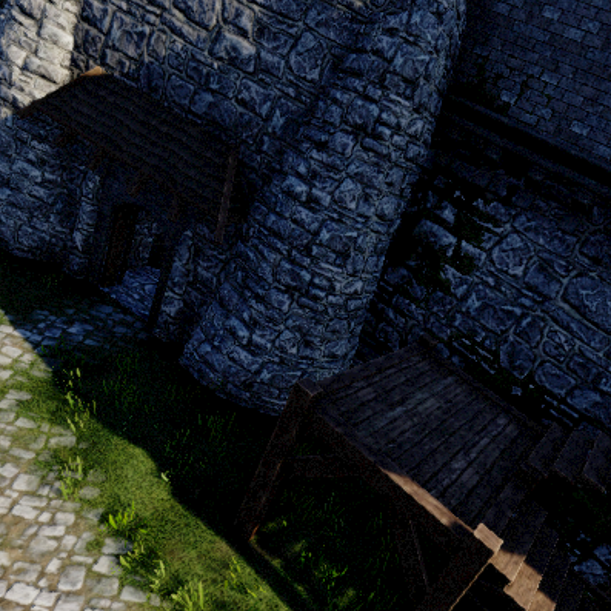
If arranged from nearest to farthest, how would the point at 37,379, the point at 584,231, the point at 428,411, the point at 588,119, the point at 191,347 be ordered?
the point at 428,411, the point at 588,119, the point at 584,231, the point at 37,379, the point at 191,347

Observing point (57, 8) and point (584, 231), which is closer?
point (584, 231)

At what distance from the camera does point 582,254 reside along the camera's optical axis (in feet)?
29.8

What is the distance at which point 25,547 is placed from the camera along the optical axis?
24.2ft

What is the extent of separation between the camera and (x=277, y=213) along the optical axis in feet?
33.4

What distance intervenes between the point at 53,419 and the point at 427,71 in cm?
929

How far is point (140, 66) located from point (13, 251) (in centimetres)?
614

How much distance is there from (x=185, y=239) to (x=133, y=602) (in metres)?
7.70

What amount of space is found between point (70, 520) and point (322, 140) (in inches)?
304

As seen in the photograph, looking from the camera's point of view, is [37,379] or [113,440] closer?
[113,440]

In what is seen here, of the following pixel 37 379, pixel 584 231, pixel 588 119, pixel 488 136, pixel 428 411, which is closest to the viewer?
pixel 428 411

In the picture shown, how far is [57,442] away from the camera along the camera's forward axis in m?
9.24

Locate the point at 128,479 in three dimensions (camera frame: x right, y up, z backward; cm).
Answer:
(-295, -298, -868)

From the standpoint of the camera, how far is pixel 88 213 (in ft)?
44.6

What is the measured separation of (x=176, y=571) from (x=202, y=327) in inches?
222

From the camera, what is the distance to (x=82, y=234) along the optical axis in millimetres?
13850

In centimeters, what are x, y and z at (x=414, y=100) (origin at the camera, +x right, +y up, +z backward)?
(203, 372, -899)

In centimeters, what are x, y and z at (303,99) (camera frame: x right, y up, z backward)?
(3, 406, -1003)

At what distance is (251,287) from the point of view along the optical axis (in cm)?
1074

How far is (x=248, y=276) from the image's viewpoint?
11.0 metres

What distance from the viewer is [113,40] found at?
12187 mm

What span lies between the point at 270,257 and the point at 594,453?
689 cm

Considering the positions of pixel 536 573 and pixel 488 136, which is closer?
pixel 536 573
